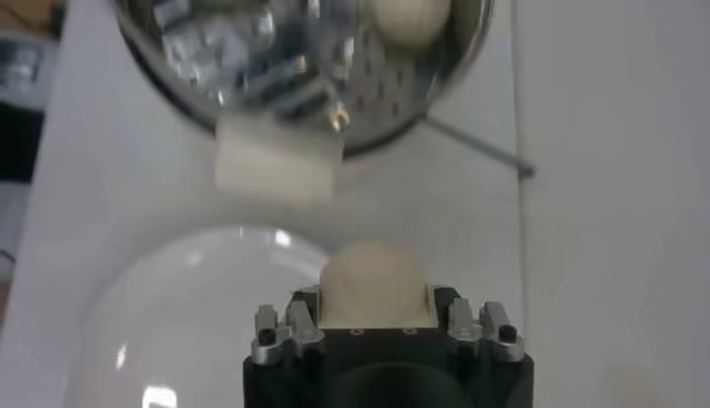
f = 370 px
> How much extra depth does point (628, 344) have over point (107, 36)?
About 3.7 inches
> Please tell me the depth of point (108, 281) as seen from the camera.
About 14.9 inches
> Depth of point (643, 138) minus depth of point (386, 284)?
About 13.8 inches
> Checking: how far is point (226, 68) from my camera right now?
About 11.8 inches
